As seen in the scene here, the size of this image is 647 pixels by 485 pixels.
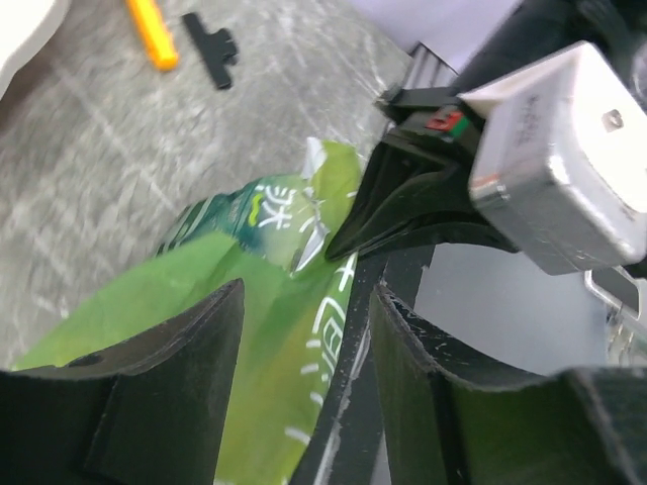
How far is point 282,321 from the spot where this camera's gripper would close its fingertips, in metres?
0.068

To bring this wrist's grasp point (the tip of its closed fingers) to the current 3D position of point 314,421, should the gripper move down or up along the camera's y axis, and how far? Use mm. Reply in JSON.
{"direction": "down", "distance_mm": 62}

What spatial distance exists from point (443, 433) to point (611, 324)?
0.775 m

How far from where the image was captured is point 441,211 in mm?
181

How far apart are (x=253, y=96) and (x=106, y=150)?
182 mm

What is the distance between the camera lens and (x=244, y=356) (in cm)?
20.8

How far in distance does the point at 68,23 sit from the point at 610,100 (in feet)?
1.546

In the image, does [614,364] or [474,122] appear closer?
[474,122]

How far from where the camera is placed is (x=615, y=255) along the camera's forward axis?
95 millimetres

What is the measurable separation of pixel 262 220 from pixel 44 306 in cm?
18.5

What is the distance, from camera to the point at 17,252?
11.88 inches

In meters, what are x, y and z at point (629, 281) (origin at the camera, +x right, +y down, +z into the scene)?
(0.563, 0.067, 0.717)

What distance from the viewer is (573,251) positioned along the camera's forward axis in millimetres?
101

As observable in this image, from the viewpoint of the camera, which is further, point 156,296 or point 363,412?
point 363,412

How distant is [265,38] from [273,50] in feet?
0.060

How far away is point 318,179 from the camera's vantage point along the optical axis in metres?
0.256

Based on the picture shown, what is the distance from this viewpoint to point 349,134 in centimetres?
52.7

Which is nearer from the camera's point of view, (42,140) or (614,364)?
(42,140)

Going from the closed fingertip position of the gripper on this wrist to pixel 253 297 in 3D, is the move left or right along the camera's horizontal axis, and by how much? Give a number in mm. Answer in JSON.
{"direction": "left", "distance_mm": 34}

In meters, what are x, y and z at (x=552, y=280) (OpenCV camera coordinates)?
(0.369, 0.057, 0.629)

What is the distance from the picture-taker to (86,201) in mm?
339

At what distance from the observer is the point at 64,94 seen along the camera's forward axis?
361 millimetres

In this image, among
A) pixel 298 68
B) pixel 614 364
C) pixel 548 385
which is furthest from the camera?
pixel 614 364

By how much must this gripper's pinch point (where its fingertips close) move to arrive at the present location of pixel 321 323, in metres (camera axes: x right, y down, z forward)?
(0.006, 0.022, 0.048)

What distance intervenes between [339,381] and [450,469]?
1.122 feet

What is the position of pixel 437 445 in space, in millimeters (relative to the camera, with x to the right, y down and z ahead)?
(19, 32, 64)

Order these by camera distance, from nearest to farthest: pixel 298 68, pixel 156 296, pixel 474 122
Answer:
pixel 474 122 < pixel 156 296 < pixel 298 68
